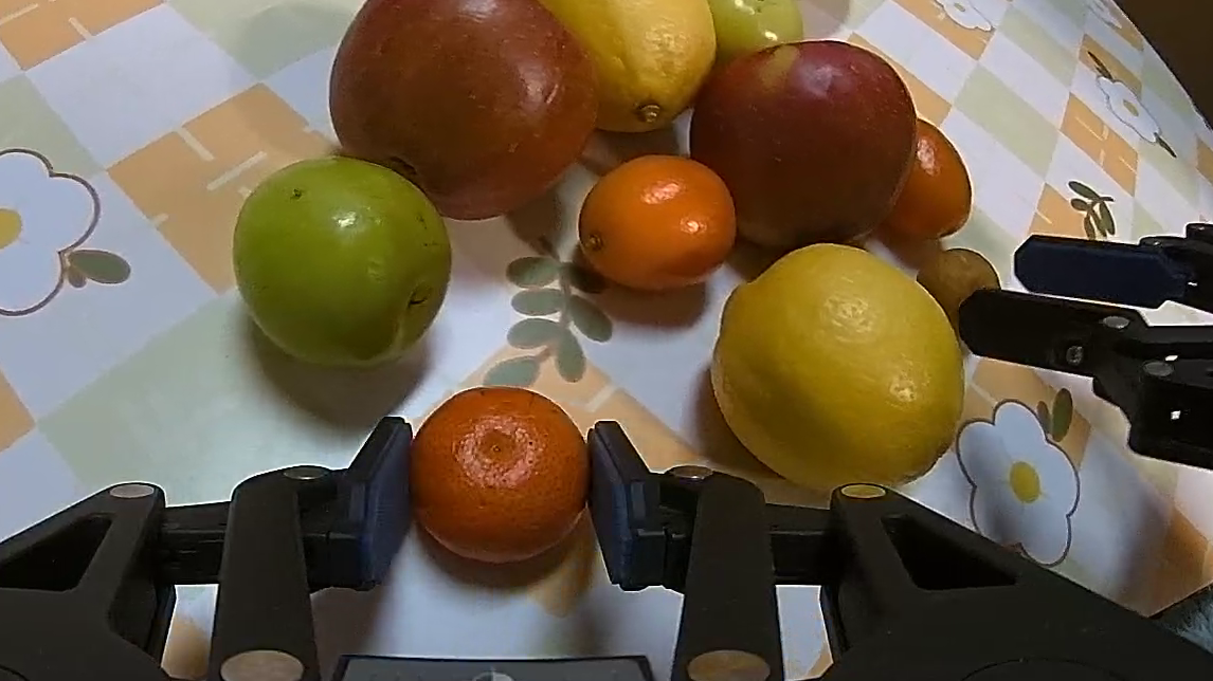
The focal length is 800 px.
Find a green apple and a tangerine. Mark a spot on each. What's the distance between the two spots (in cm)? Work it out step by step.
Green apple: pixel (340, 272), depth ≈ 15.2 cm
Tangerine: pixel (501, 475), depth ≈ 13.7 cm
Offset across the image ≈ 4.7 cm
Depth offset = 15.2 − 13.7 = 1.5 cm
Total distance = √(offset across the image² + depth offset²) = √(4.7² + 1.5²) = 4.9 cm
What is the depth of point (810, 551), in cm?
9.4
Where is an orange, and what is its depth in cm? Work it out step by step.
Position in the image: (656, 220)
Edge pixels: (657, 154), (657, 293)
Apparent size = 293 − 154 = 139 px
Real size ≈ 3.5 cm
Distance from the camera = focal length × real size ÷ apparent size = 800 × 3.5 ÷ 139 = 20.1 cm
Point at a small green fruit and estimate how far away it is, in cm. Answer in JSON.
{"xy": [755, 3], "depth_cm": 24.1}
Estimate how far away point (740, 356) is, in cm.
16.5
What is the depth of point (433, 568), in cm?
16.0
